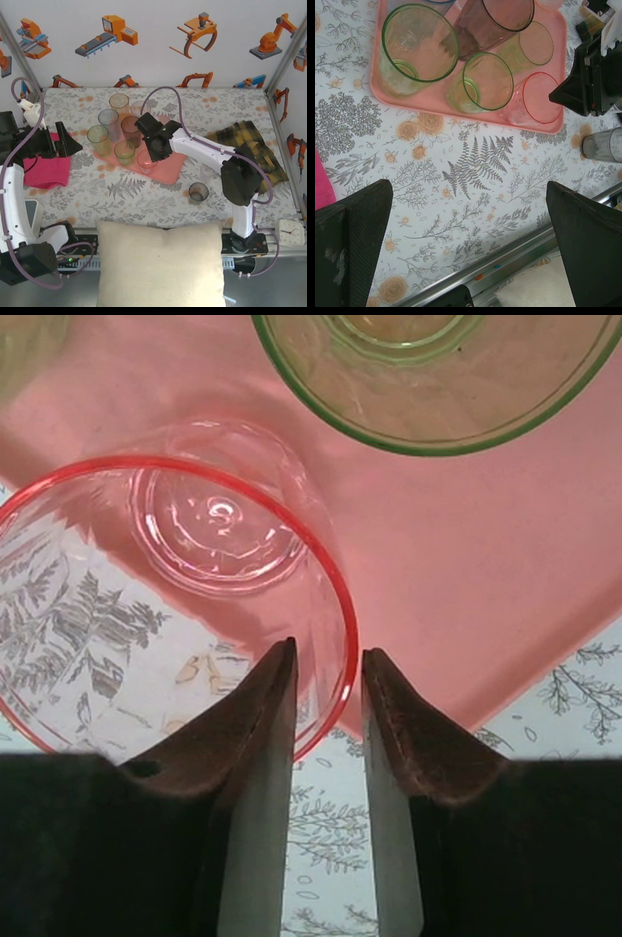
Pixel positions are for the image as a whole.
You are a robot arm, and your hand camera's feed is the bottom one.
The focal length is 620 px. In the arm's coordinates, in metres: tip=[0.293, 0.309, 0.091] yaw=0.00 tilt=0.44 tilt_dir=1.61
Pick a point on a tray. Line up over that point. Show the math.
Tray: at (539, 565)
Spot straight below the gripper: (335, 545)
Offset right in the picture ≈ 0.073 m
Offset up in the picture ≈ -0.008 m
Picture right, in the arm's axes = (cos(yaw), sin(yaw)) = (cos(0.00), sin(0.00)) = (1.000, 0.000)
Picture up, in the arm's axes = (-sin(yaw), cos(yaw)) = (0.000, 1.000)
Move = offset right · picture right + offset up · picture up = 0.073 · (1.000, 0.000) + (-0.008) · (0.000, 1.000) = (0.073, -0.008) m
Target = tip + move = (0.293, 0.309) + (0.073, -0.008) = (0.366, 0.301) m
Distance to move = √(0.073² + (-0.008)²) = 0.073 m
Lined up before the move (within 0.02 m)? 0.073 ≥ 0.02, so no
